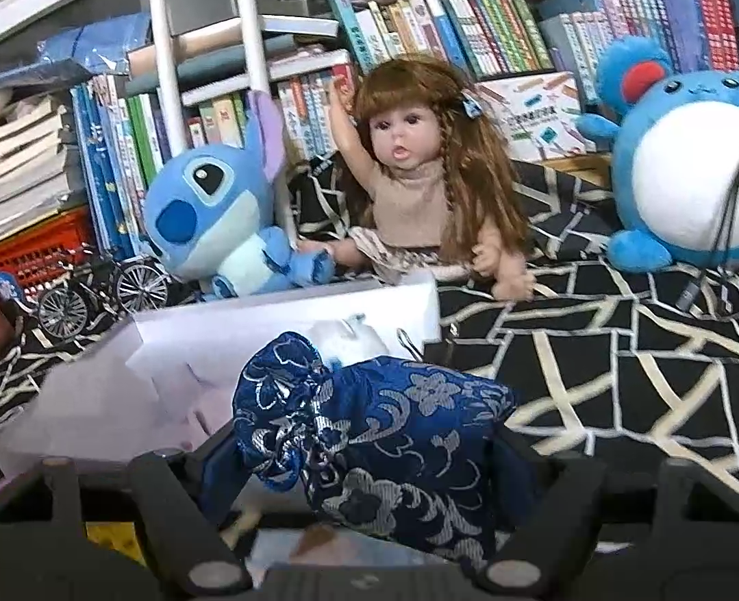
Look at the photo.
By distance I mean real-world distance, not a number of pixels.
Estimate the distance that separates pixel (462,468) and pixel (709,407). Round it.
21cm
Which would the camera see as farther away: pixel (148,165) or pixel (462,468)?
pixel (148,165)
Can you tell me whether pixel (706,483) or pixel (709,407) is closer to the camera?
pixel (706,483)
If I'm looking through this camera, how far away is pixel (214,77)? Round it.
55cm
